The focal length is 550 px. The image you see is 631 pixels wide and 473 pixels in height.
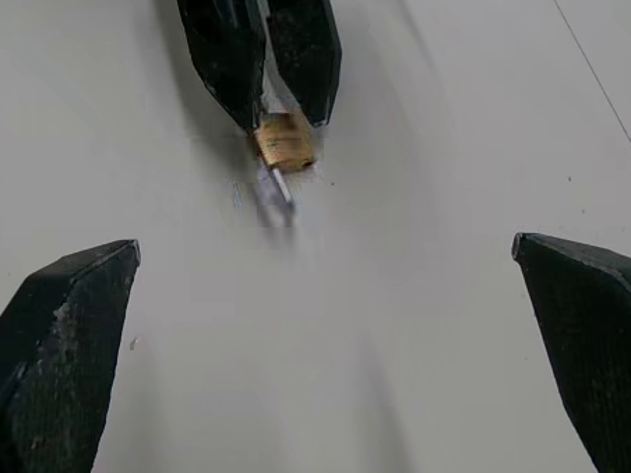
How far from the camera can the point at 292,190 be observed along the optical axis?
232 millimetres

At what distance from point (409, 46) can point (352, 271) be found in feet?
0.42

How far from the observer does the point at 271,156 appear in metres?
0.22

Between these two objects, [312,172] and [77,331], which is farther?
[312,172]

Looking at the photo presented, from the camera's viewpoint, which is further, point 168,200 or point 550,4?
point 550,4

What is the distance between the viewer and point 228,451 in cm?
18.8

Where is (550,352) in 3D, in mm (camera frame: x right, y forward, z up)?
(39, 96, -19)

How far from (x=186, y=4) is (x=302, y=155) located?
75mm

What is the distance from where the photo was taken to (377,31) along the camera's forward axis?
280 millimetres

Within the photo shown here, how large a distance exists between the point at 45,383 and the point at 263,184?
0.17 m

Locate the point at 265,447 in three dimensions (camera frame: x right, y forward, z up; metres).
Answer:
(-0.017, 0.193, -0.072)

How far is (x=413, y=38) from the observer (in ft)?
0.94

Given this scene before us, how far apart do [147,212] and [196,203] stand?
2.0cm

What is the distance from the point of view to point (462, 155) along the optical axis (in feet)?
0.89

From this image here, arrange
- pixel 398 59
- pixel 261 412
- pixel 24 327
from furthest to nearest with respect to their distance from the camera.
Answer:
pixel 398 59 > pixel 261 412 > pixel 24 327

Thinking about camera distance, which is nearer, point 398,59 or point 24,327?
point 24,327

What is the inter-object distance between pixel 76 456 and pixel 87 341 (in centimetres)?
1.5

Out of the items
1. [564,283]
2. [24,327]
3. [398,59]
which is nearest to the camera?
[24,327]

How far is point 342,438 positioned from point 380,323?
0.153 feet

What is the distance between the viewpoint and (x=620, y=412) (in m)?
0.08

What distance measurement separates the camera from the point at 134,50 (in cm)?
23.5

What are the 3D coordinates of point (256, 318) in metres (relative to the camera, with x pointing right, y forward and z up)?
(-0.023, 0.209, -0.031)

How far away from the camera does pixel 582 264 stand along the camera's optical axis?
8.3 centimetres
